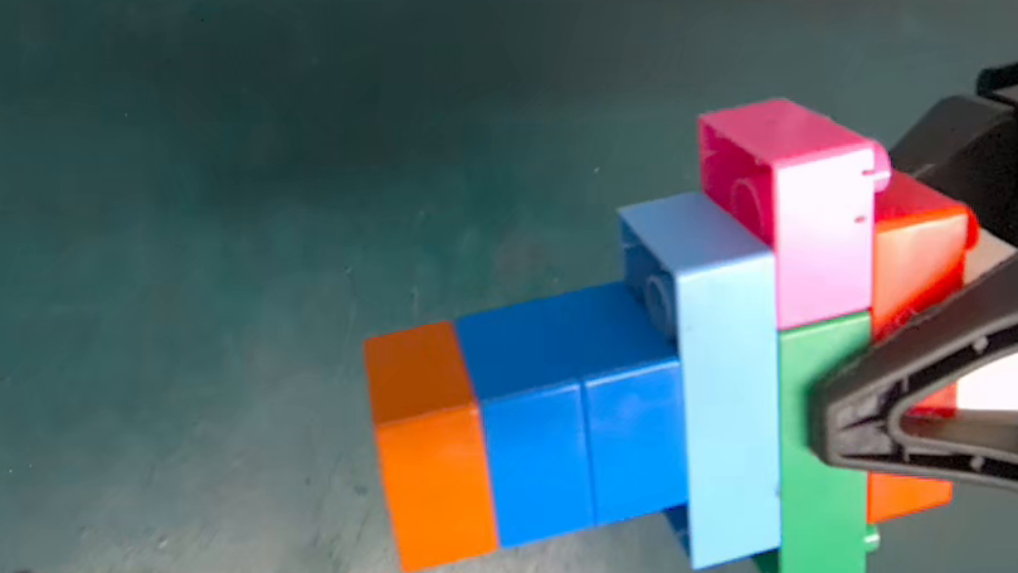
### From this photo, how wide is the orange brick at [425, 411]? I need it in millimeters. Tell me briefly.
About 20 millimeters, judging by the image.

